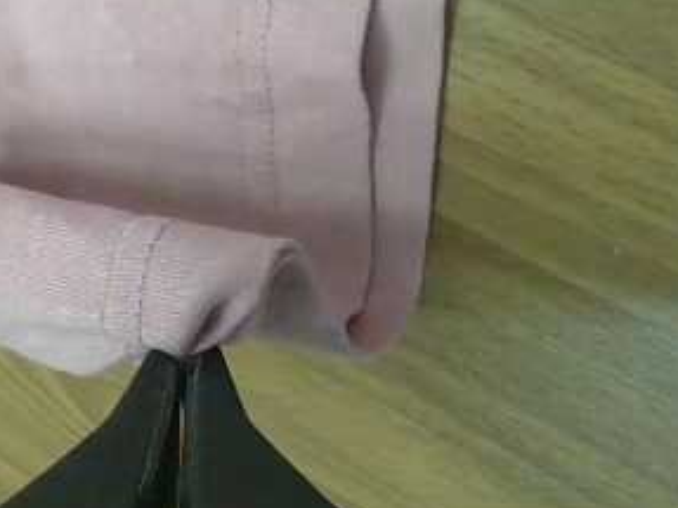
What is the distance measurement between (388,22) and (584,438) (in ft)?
0.28

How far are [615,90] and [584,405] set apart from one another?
0.06 m

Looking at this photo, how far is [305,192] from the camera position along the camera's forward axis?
18.1cm

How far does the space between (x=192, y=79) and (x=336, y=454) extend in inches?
3.43

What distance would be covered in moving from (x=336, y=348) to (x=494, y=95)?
2.14 inches

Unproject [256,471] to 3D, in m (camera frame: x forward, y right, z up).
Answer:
(0.094, -0.008, -0.022)

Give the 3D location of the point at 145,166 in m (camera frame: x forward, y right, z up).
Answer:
(0.193, -0.041, 0.018)

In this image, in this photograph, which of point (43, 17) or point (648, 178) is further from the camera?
point (43, 17)

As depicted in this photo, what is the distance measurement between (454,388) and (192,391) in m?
0.08

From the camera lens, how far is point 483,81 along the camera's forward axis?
0.530 feet

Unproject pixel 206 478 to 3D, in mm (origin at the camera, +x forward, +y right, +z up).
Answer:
(90, -13, -22)

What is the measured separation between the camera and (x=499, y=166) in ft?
0.55

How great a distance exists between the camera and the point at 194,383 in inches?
4.91

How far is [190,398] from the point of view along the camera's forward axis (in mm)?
120

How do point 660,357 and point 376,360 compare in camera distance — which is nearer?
point 660,357

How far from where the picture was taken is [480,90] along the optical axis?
0.16m

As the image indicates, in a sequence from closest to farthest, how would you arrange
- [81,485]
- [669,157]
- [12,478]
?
[81,485]
[669,157]
[12,478]

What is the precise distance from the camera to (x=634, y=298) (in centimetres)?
16.7

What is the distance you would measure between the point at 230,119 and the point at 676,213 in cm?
8.2

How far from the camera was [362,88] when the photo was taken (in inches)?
6.62

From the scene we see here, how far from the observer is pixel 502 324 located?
0.18m

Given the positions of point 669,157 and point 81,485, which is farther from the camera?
point 669,157

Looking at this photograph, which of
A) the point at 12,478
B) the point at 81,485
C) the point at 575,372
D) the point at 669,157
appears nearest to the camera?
the point at 81,485
